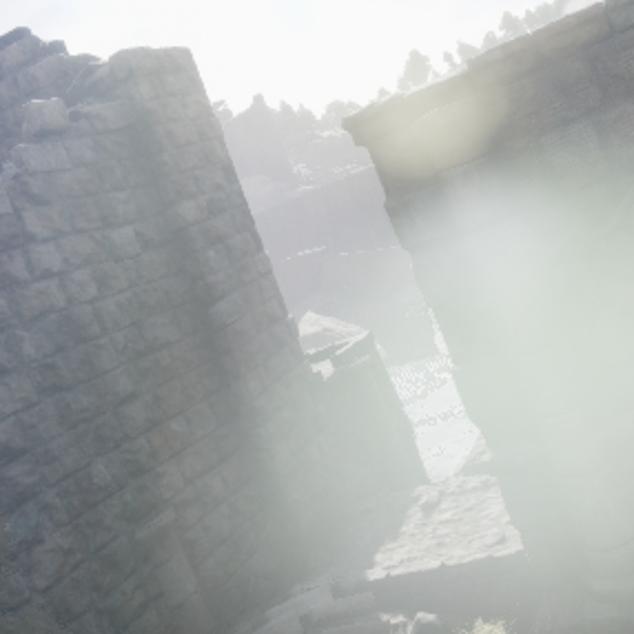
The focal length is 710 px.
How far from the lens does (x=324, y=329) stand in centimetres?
3401

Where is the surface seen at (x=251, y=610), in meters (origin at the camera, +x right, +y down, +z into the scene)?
(-0.65, 3.40, 9.73)

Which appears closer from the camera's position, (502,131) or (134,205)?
(502,131)

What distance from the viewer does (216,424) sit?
1016 cm

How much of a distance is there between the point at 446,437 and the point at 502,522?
14.1 m

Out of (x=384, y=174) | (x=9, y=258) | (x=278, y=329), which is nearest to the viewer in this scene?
(x=384, y=174)

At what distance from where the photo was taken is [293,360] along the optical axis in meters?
11.1

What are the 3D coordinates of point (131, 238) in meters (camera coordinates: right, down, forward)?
(-2.27, -1.08, 9.60)

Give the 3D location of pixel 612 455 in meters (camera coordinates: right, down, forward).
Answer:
(2.85, 1.31, 6.78)

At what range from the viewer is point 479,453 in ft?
24.7

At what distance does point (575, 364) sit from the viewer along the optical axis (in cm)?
669

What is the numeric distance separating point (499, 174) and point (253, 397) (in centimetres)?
515

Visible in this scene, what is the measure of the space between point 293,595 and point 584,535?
395cm

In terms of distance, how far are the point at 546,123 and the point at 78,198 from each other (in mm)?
5805

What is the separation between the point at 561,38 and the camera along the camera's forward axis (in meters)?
5.91

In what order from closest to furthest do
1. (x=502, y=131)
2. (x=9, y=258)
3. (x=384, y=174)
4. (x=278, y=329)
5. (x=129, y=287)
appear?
(x=502, y=131)
(x=384, y=174)
(x=9, y=258)
(x=129, y=287)
(x=278, y=329)

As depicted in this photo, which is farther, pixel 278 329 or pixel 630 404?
pixel 278 329

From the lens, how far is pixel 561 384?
21.8 ft

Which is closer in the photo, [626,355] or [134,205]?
[626,355]

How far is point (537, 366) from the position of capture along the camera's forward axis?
668cm

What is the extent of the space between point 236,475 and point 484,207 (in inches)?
214

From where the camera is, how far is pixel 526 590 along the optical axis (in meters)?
8.00

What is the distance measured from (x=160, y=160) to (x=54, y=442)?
371cm
